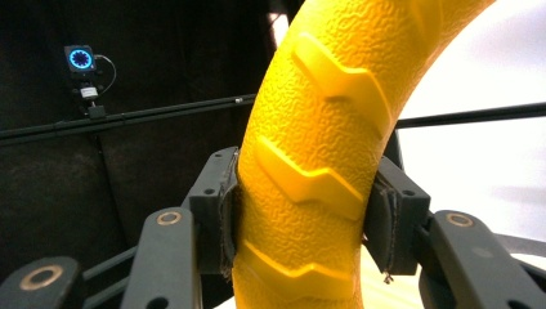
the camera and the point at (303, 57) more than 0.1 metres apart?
No.
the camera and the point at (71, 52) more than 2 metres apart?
No.
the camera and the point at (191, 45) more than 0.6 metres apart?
Yes.
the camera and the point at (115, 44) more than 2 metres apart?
No.
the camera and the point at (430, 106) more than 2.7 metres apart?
No.
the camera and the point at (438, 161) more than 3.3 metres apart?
No.
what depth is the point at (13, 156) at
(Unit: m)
0.844 metres.
